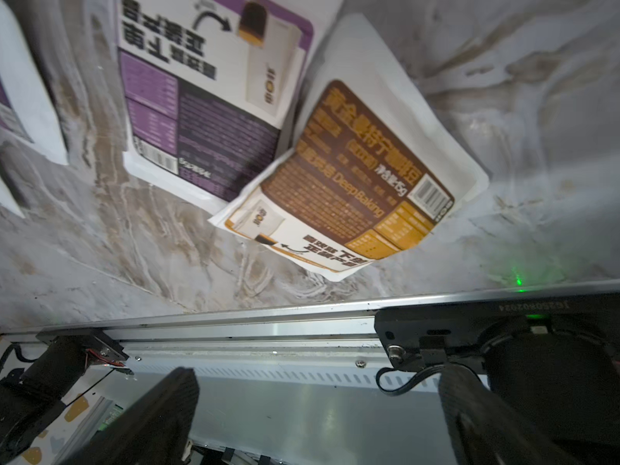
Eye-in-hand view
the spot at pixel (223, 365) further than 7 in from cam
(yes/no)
yes
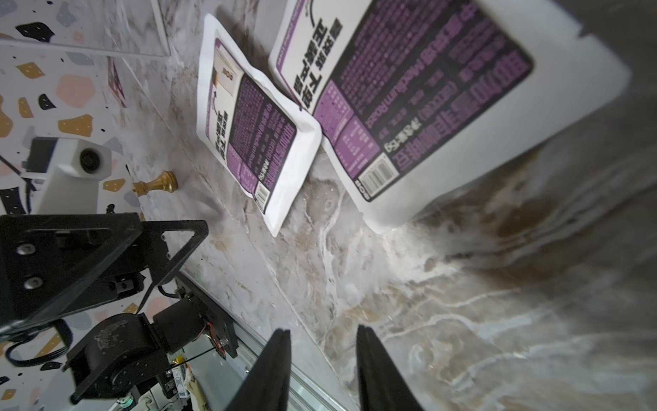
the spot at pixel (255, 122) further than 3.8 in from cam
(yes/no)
yes
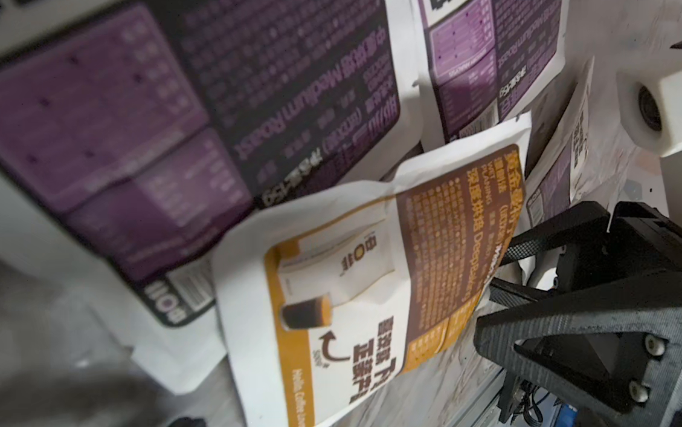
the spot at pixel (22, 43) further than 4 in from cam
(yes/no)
no
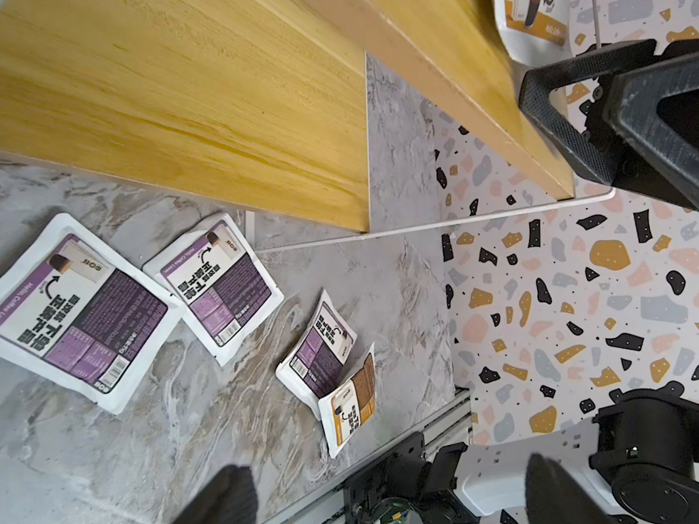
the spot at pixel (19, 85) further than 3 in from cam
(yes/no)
yes
